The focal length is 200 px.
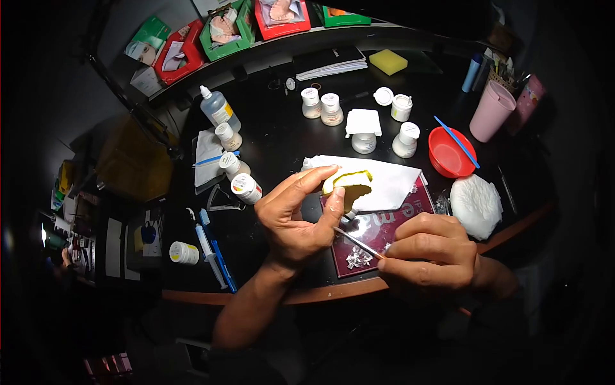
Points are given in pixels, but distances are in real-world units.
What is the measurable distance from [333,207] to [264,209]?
0.227ft

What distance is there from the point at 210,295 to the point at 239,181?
21.5 cm

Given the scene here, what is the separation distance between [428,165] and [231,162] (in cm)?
38.5

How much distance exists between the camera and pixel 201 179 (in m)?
0.42

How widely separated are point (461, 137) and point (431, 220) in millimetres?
287

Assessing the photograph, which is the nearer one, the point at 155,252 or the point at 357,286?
the point at 357,286

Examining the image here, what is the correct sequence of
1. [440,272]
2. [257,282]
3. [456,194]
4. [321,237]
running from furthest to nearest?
1. [456,194]
2. [257,282]
3. [321,237]
4. [440,272]

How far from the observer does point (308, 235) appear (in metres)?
0.20

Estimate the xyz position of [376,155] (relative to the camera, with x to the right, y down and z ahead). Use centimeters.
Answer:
(13.9, -8.8, 37.6)

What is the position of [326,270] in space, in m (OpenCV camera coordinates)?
(0.031, 0.117, 0.308)

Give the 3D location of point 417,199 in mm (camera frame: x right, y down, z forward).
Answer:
(197, 1, 316)

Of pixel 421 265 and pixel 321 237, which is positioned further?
pixel 321 237

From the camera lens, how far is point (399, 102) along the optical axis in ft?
1.17

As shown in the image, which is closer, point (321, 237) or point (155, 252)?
point (321, 237)

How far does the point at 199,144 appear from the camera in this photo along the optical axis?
461mm

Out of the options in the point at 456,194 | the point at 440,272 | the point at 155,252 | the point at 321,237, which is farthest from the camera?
the point at 155,252

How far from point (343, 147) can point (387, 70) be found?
0.29 meters

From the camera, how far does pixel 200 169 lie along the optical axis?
1.402 feet

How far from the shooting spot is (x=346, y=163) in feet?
1.17

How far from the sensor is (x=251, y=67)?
1.791ft

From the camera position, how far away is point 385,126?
15.76 inches

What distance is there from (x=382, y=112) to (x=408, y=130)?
0.13 metres

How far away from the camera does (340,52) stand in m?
0.47
